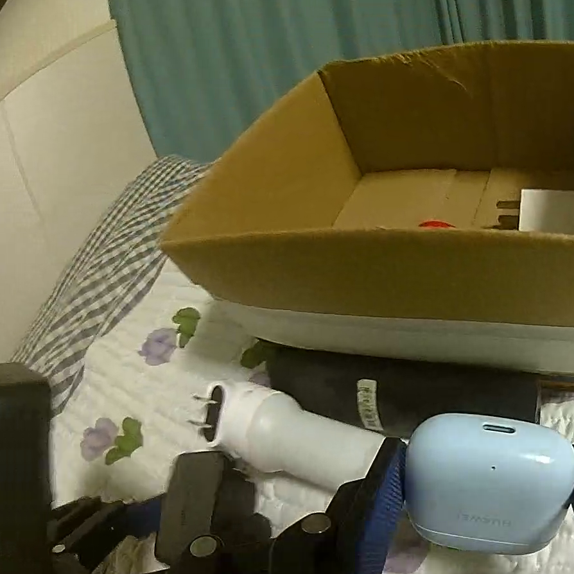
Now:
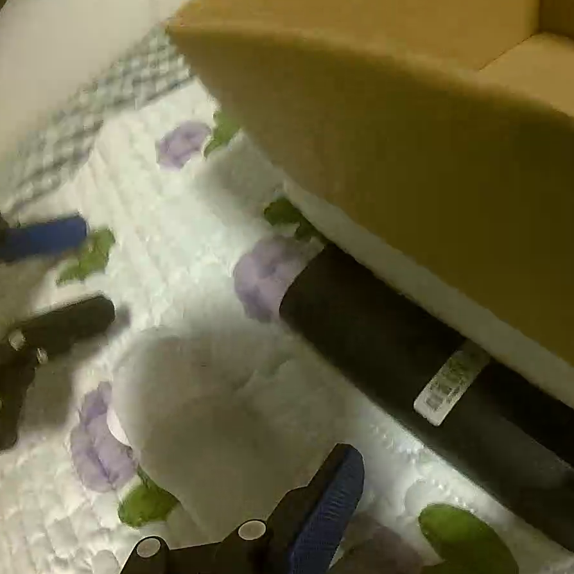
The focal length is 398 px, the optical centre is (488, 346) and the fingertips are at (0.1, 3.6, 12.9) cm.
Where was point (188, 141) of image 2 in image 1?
[162, 344]
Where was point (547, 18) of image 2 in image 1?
[363, 166]
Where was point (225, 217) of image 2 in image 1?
[219, 377]
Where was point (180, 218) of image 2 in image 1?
[186, 391]
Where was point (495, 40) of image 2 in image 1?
[339, 194]
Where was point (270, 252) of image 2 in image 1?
[261, 382]
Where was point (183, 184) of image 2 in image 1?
[176, 370]
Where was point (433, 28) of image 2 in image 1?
[297, 207]
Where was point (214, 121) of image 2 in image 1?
[175, 323]
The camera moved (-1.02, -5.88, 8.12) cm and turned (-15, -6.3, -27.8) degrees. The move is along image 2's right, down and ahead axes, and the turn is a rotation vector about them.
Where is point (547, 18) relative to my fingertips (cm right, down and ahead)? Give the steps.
In image 1: (363, 166)
Lens distortion: too large to triangulate
Depth by eye ~ 17.3 cm
Right of the camera ~ 3.5 cm
Down from the camera ~ -19.3 cm
Offset = (right, down, depth) - fingertips = (3.5, -19.3, 17.3) - (0.1, 3.6, 12.9) = (3.4, -22.9, 4.4) cm
Would closing now pinch that exact spot? no
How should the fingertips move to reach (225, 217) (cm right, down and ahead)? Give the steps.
In image 1: (219, 377)
Lens distortion: too large to triangulate
Depth by eye ~ 15.0 cm
Right of the camera ~ -12.4 cm
Down from the camera ~ -6.0 cm
Offset = (right, down, depth) - fingertips = (-12.4, -6.0, 15.0) - (0.1, 3.6, 12.9) = (-12.5, -9.6, 2.1) cm
Would closing now pinch that exact spot? no
